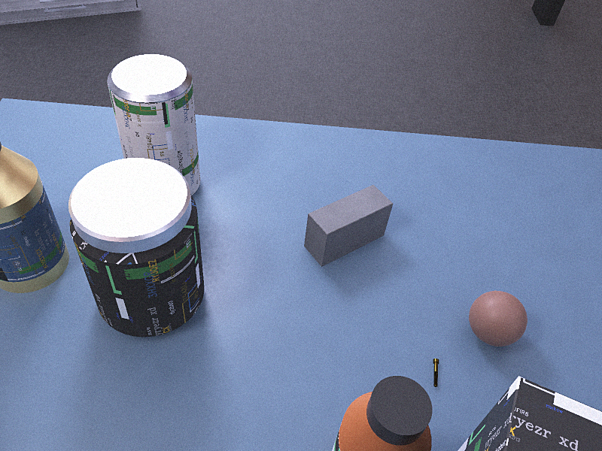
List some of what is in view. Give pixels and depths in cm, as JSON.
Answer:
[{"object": "can", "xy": [156, 113], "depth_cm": 42.1}, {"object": "bottle", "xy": [387, 419], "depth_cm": 25.7}, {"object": "ball", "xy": [497, 318], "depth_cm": 40.2}, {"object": "jar", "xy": [138, 245], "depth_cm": 33.3}]

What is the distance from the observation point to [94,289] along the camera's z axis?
379 millimetres

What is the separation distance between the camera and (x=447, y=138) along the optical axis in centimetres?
60.4

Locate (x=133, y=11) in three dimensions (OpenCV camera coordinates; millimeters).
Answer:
(-671, -858, 2170)

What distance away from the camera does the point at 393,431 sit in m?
0.25

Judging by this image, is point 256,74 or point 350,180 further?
point 256,74

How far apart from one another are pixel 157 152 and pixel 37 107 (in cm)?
22.5

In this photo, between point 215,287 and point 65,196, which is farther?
point 65,196

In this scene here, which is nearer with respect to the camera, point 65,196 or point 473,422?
point 473,422

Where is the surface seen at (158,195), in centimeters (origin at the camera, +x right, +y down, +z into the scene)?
(-9.3, -2.0, 35.3)

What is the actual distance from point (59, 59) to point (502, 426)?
79.77 inches

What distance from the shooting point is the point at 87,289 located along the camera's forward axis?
1.430 ft

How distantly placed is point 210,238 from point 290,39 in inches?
70.83

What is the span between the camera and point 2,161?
1.185 feet

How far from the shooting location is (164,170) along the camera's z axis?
0.37 metres

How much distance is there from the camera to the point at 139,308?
37.6 cm

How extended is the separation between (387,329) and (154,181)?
213mm

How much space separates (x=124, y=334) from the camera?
41.1 centimetres
